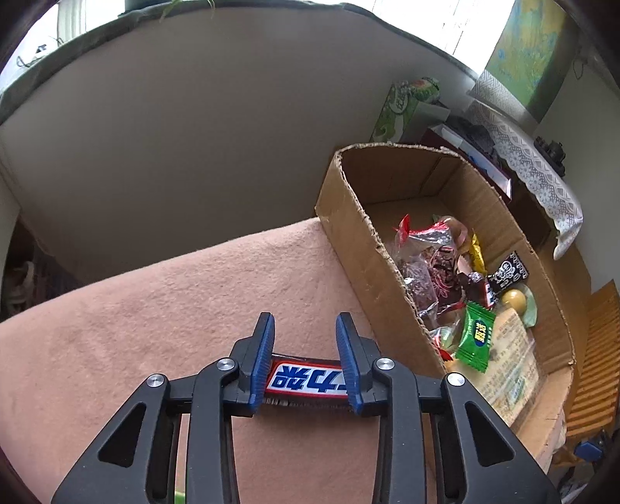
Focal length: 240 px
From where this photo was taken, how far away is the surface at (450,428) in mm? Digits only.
48
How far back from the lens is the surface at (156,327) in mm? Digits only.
126
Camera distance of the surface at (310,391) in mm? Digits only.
108
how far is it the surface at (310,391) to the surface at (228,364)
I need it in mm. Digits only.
52
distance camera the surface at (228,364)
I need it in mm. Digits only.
77
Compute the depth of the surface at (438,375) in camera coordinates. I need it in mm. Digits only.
85
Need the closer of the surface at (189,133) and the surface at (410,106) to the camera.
surface at (189,133)
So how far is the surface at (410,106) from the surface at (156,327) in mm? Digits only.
741
